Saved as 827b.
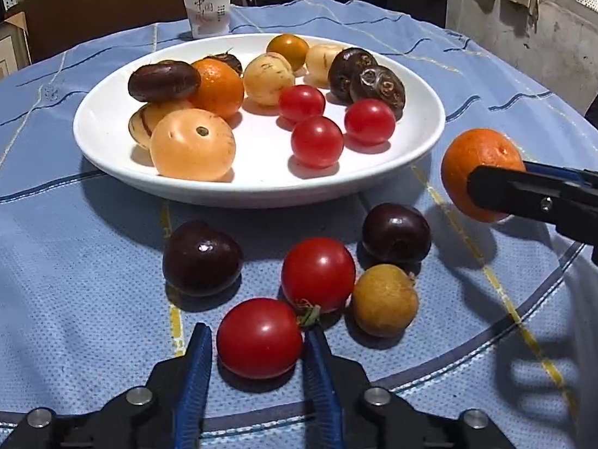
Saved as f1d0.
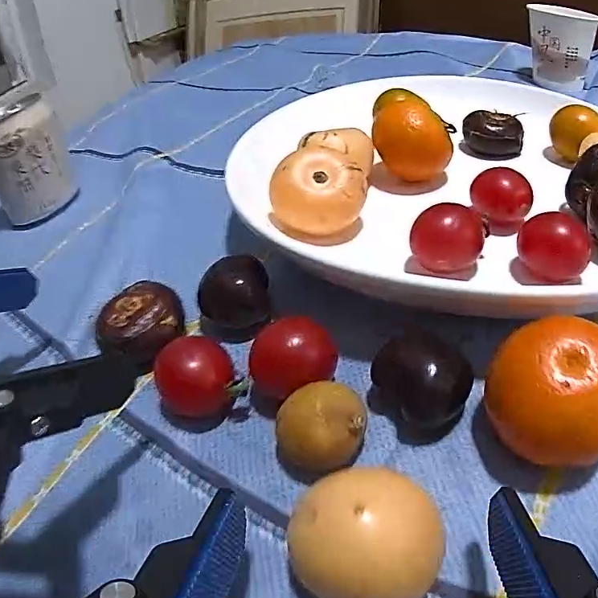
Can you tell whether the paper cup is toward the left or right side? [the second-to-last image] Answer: Left
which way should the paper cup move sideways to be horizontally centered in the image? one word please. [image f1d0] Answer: Left
